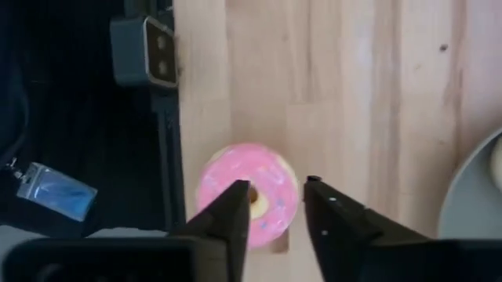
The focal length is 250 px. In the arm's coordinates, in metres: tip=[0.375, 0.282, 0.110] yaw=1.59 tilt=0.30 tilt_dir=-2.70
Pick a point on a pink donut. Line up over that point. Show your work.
Pink donut: pixel (246, 161)
Going straight down, the gripper lands at: (280, 155)
Error right in the image ~ -0.026 m
Error up in the image ~ -0.003 m
Image right, in the arm's axes = (cos(yaw), sin(yaw)) = (cos(1.59), sin(1.59)) = (-0.019, 1.000)
Image up, in the arm's axes = (-sin(yaw), cos(yaw)) = (-1.000, -0.019)
Move = error right * image right + error up * image up = -0.026 * (-0.019, 1.000) + (-0.003) * (-1.000, -0.019) = (0.003, -0.026) m
New position = tip + move = (0.375, 0.282) + (0.003, -0.026) = (0.378, 0.256) m
Distance to move = sqrt(0.003**2 + (-0.026)**2) = 0.026 m
Lined up already (within 0.02 m)? 0.026 >= 0.02, so no
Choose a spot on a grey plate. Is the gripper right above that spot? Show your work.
Grey plate: pixel (471, 211)
Going straight down, the gripper lands at: (280, 155)
Error right in the image ~ 0.152 m
Error up in the image ~ -0.045 m
Image right, in the arm's axes = (cos(yaw), sin(yaw)) = (cos(1.59), sin(1.59)) = (-0.019, 1.000)
Image up, in the arm's axes = (-sin(yaw), cos(yaw)) = (-1.000, -0.019)
Move = error right * image right + error up * image up = 0.152 * (-0.019, 1.000) + (-0.045) * (-1.000, -0.019) = (0.042, 0.153) m
New position = tip + move = (0.375, 0.282) + (0.042, 0.153) = (0.417, 0.435) m
Distance to move = sqrt(0.042**2 + 0.153**2) = 0.159 m
Lined up (within 0.02 m)? 0.159 >= 0.02, so no
